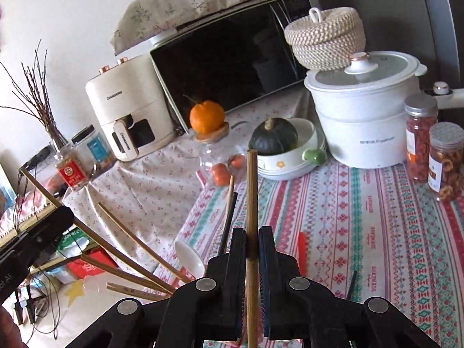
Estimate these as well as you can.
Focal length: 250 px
**Which is shorter in length in real life, the basket at <324, 39> or the dark green squash at <275, 137>?**
The dark green squash.

**Hey, in this wrist-cam shot, is the basket at <324, 39> down or up from the wooden chopstick at <252, 223>?**
Up.

**Would a robot that picked up the wooden chopstick at <252, 223> and carried it to the basket at <324, 39> need to move it farther from the camera or closer to the camera?**
Farther.

**Toward the dark green squash at <275, 137>, does the basket at <324, 39> need to move up or down in the image?**
Down.

**Please say which way the basket at <324, 39> must be moved horizontally for it to be centred in this photo.**
Left.

